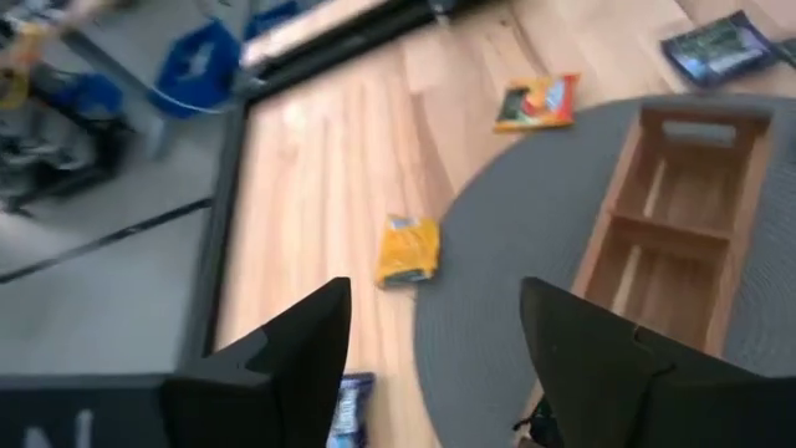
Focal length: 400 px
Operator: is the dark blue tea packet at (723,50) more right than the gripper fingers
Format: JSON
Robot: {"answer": true}
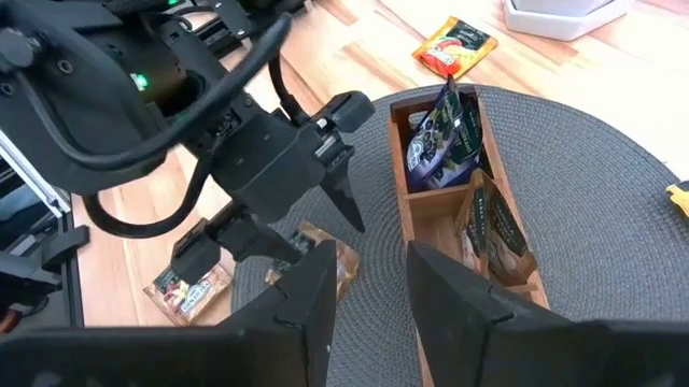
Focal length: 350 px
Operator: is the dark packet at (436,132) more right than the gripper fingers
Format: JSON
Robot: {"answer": true}
